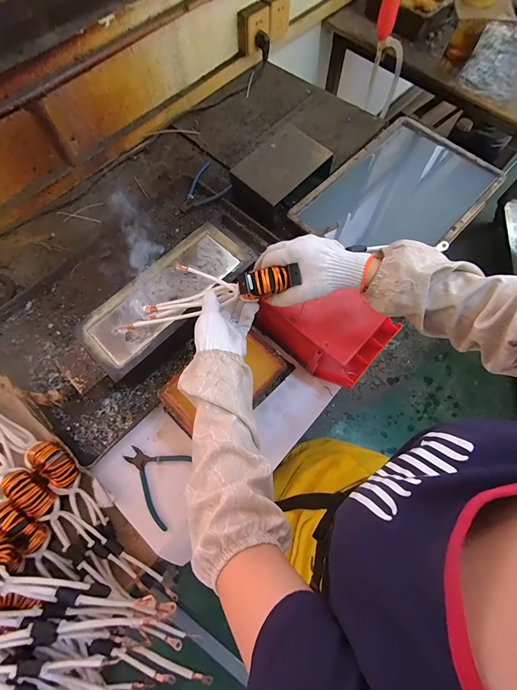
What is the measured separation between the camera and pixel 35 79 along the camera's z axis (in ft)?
2.020

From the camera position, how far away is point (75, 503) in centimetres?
50.7

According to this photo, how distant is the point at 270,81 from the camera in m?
0.916

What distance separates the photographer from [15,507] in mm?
462

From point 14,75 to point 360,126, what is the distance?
0.805 metres

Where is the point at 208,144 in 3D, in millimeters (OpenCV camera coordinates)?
(-140, -558, 839)

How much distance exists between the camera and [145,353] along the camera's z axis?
1.734 feet

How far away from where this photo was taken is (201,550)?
277 millimetres

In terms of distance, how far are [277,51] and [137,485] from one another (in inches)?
49.46

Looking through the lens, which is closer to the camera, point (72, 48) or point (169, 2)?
point (72, 48)

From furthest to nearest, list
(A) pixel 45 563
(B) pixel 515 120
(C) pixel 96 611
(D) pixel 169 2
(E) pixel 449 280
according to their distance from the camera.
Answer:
(B) pixel 515 120 > (D) pixel 169 2 > (A) pixel 45 563 > (C) pixel 96 611 > (E) pixel 449 280

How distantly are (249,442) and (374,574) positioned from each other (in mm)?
278

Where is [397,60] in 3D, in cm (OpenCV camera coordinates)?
(44.2, -90.7, 95.9)

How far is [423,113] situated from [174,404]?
7.030 ft

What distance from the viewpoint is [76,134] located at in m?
0.731

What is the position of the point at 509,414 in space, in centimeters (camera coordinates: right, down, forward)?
(103.8, 28.7, 124.4)

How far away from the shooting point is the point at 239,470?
0.331 meters

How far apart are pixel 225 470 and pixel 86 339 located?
0.372 meters

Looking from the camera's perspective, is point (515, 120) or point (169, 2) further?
point (515, 120)

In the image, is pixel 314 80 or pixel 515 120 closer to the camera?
pixel 515 120

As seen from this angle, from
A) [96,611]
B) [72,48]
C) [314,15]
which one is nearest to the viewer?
[96,611]

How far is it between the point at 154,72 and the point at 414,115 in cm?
165.5

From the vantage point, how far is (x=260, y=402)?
1.884 feet
